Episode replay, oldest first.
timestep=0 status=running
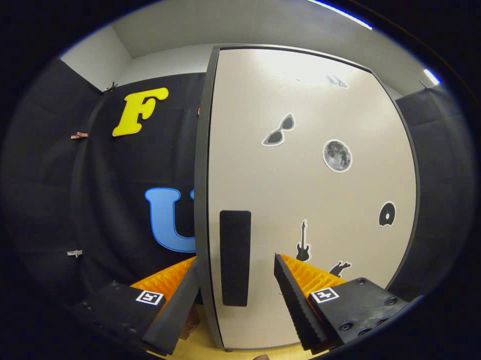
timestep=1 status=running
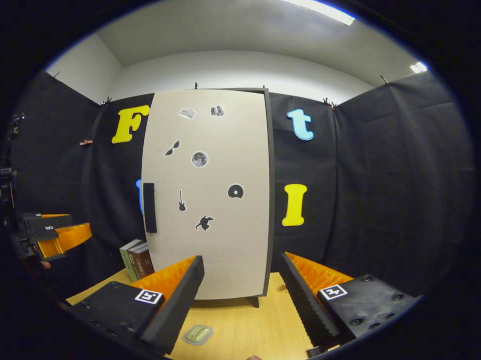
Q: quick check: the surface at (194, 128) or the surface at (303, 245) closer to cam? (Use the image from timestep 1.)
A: surface at (194, 128)
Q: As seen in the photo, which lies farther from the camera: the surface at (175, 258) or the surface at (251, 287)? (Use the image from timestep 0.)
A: surface at (175, 258)
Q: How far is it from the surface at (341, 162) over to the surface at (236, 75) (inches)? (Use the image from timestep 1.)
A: 21.0
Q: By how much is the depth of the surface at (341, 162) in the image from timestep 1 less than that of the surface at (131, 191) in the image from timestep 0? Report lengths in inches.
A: 3.9
